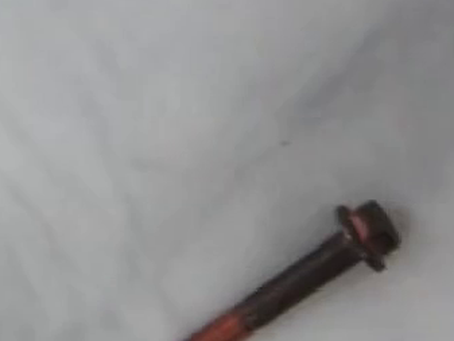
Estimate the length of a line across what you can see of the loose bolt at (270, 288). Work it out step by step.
Real span ≈ 7.0 cm
Edge pixels: (192, 332), (391, 220)
Apparent span = √((391 − 192)² + (332 − 220)²) = 228 px
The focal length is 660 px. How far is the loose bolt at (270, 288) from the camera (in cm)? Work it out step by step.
Depth = focal length × real span / apparent span = 660 × 7.0 / 228 = 20.3 cm
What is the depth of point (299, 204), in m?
0.19
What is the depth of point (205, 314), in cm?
19.9
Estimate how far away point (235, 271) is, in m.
0.20
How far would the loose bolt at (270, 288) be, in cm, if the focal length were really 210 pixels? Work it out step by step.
Depth = focal length × real span / apparent span = 210 × 7.0 / 228 = 6.4 cm
